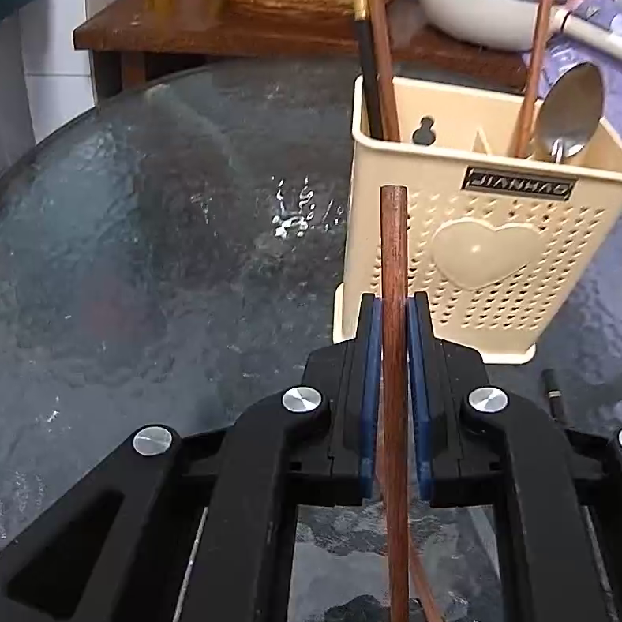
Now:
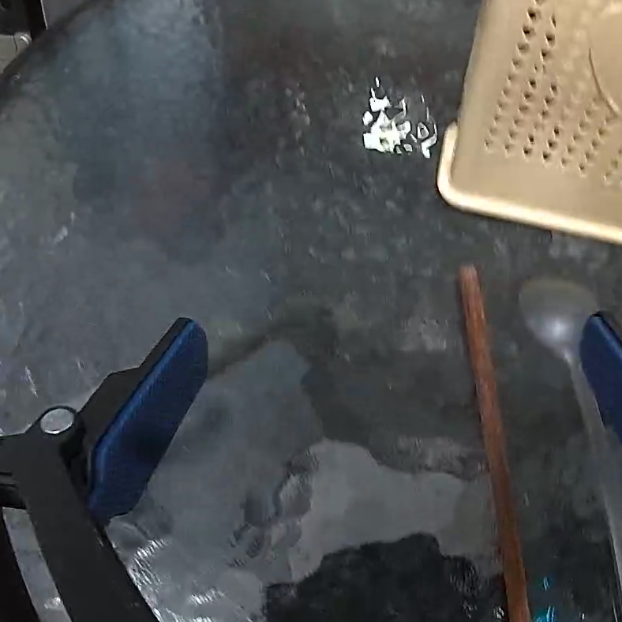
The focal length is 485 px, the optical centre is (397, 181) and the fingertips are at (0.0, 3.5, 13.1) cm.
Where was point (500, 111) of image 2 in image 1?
[371, 293]
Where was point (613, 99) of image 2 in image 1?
[456, 279]
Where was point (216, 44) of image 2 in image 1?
[130, 194]
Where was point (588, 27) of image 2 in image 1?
[427, 239]
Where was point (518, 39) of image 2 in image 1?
[375, 251]
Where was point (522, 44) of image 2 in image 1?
[379, 252]
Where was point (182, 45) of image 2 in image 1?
[100, 198]
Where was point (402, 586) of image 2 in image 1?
out of view
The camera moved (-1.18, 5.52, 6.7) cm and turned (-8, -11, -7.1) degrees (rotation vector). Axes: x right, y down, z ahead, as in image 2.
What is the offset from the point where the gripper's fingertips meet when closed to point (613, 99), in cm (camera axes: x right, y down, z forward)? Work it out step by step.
Same point in image 1: (456, 279)
Lens distortion: too large to triangulate
Depth ≈ 17.6 cm
Right of the camera ≈ 8.5 cm
Down from the camera ≈ -3.2 cm
From the fingertips = (right, down, depth) − fingertips = (8.5, -3.2, 17.6) − (0.0, 3.5, 13.1) = (8.5, -6.7, 4.5) cm
Between the fingers? no
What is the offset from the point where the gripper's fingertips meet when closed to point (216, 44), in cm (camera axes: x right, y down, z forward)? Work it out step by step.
Same point in image 1: (130, 194)
Lens distortion: too large to triangulate
Depth ≈ 31.4 cm
Right of the camera ≈ -12.7 cm
Down from the camera ≈ -9.6 cm
From the fingertips = (right, down, depth) − fingertips = (-12.7, -9.6, 31.4) − (0.0, 3.5, 13.1) = (-12.7, -13.1, 18.3) cm
Between the fingers? no
